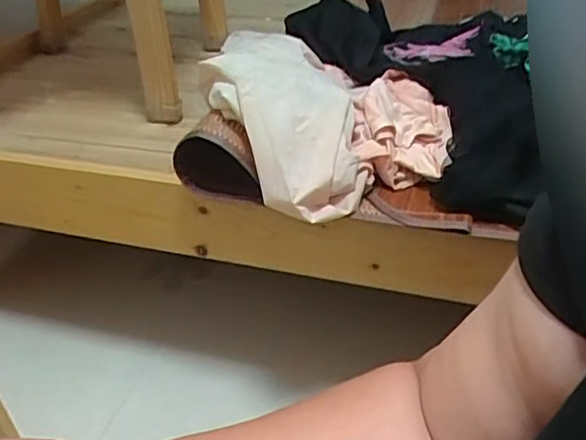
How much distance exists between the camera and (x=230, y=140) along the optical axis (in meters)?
0.755

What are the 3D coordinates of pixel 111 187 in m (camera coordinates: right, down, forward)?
(-0.280, -0.050, 0.897)

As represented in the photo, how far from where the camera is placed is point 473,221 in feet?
2.280

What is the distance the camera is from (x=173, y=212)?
87.1cm

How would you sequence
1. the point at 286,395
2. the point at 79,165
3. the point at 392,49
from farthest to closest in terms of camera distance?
the point at 286,395 > the point at 392,49 > the point at 79,165

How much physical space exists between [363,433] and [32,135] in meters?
0.885

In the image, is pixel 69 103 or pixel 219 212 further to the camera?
pixel 69 103

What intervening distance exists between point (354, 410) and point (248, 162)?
0.452 m

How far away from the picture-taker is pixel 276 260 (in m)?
0.837

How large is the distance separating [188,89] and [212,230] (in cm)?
46.5

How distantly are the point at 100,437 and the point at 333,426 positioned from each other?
797 mm

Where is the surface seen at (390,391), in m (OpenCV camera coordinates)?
(0.059, 0.103, 0.354)

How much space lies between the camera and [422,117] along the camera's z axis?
879 mm

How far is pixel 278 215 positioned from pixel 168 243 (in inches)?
8.39

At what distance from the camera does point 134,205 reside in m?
0.896

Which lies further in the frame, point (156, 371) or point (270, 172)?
point (156, 371)

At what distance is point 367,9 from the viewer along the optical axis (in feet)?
3.752

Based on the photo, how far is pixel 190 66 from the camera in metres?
1.323

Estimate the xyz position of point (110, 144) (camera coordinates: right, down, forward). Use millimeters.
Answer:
(-316, -130, 1003)

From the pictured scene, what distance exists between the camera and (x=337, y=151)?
2.423 ft

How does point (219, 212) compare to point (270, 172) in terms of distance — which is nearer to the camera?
point (270, 172)

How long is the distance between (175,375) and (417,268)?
0.542 meters

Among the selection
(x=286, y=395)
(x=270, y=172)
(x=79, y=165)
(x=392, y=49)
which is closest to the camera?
(x=270, y=172)
